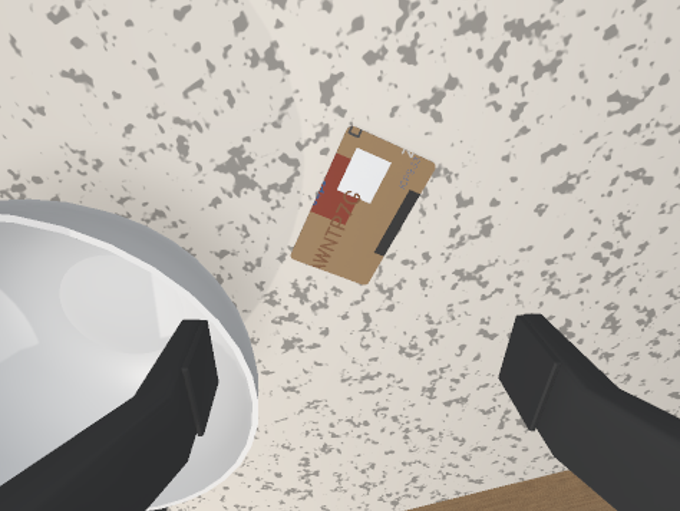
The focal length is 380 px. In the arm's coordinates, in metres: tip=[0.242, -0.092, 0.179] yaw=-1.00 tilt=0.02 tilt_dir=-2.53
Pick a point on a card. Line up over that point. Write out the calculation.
Card: at (360, 205)
Spot straight below the gripper: (330, 173)
Error right in the image ≈ 0.017 m
Error up in the image ≈ -0.019 m
Image right, in the arm's axes = (cos(yaw), sin(yaw)) = (cos(-1.00), sin(-1.00)) = (0.540, -0.841)
Image up, in the arm's axes = (-sin(yaw), cos(yaw)) = (0.841, 0.540)
Move = error right × image right + error up × image up = 0.017 × (0.540, -0.841) + (-0.019) × (0.841, 0.540) = (-0.007, -0.025) m
Goal = tip + move = (0.242, -0.092) + (-0.007, -0.025) = (0.235, -0.117) m
Length of the move = √((-0.007)² + (-0.025)²) = 0.026 m
Lined up before the move (within 0.02 m)? 0.026 ≥ 0.02, so no
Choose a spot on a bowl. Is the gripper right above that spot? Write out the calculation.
Bowl: at (76, 338)
Spot straight below the gripper: (330, 173)
Error right in the image ≈ -0.174 m
Error up in the image ≈ -0.110 m
Image right, in the arm's axes = (cos(yaw), sin(yaw)) = (cos(-1.00), sin(-1.00)) = (0.540, -0.841)
Image up, in the arm's axes = (-sin(yaw), cos(yaw)) = (0.841, 0.540)
Move = error right × image right + error up × image up = -0.174 × (0.540, -0.841) + (-0.110) × (0.841, 0.540) = (-0.186, 0.087) m
Goal = tip + move = (0.242, -0.092) + (-0.186, 0.087) = (0.056, -0.005) m
Length of the move = √((-0.186)² + 0.087²) = 0.205 m
Lined up (within 0.02 m)? 0.205 ≥ 0.02, so no
